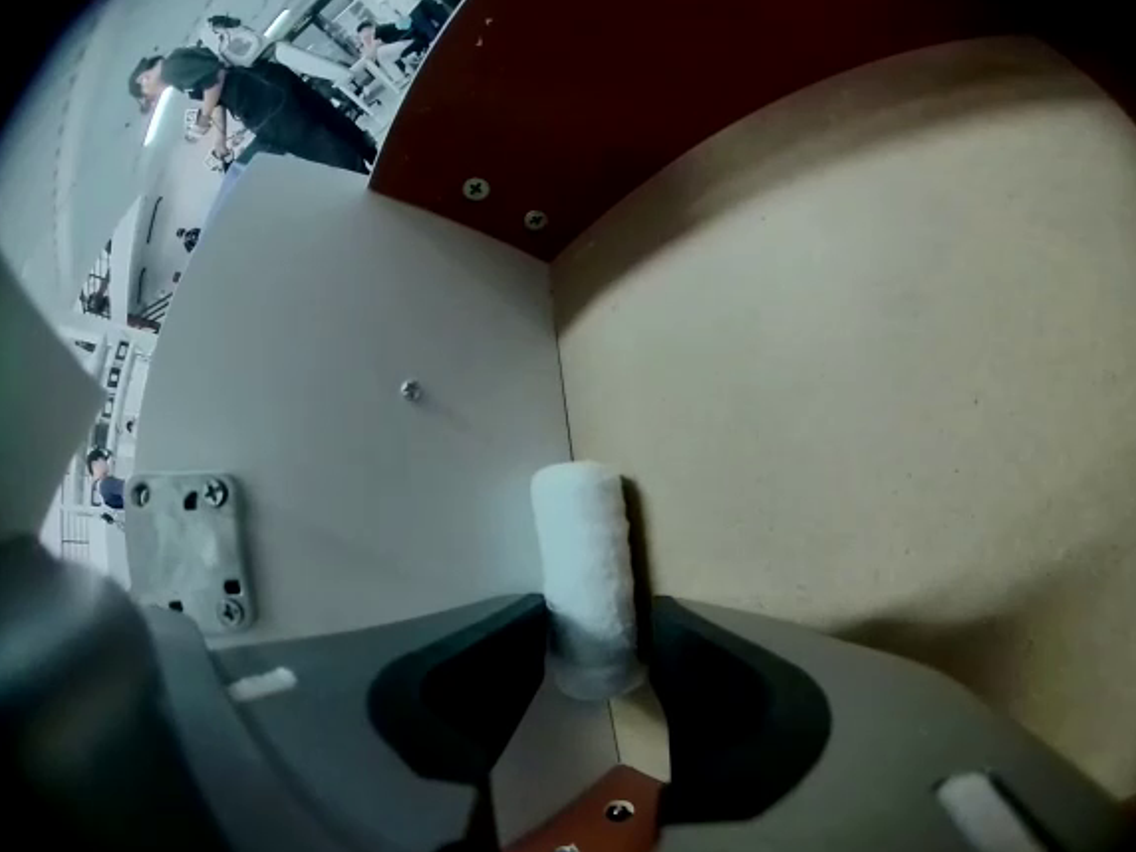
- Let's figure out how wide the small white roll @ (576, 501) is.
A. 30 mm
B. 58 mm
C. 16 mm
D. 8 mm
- A
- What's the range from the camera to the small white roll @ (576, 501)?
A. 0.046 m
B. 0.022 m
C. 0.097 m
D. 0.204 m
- C
